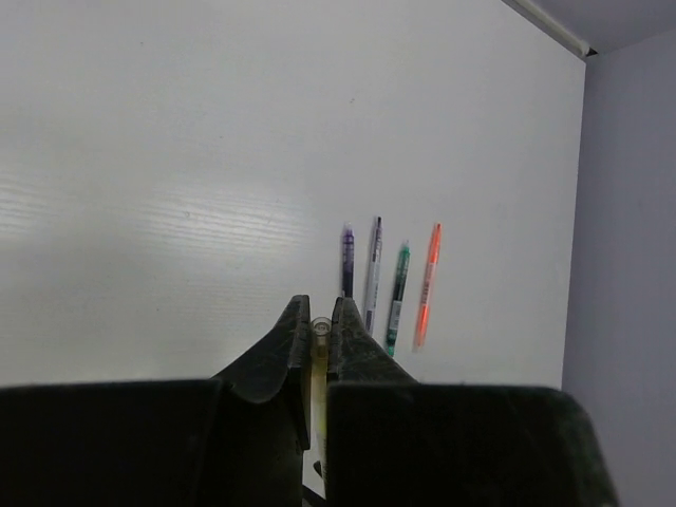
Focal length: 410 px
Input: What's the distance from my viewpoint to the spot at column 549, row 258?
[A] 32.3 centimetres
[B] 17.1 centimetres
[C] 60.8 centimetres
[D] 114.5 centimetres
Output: [C] 60.8 centimetres
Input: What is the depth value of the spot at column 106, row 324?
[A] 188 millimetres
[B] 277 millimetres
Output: [B] 277 millimetres
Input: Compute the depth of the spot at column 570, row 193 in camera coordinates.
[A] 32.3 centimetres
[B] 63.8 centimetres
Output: [B] 63.8 centimetres
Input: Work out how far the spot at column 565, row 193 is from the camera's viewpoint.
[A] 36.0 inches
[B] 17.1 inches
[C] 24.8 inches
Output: [C] 24.8 inches
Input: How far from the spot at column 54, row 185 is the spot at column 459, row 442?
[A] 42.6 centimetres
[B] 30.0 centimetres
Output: [B] 30.0 centimetres
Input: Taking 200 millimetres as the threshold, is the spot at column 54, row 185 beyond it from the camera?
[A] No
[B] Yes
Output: [B] Yes
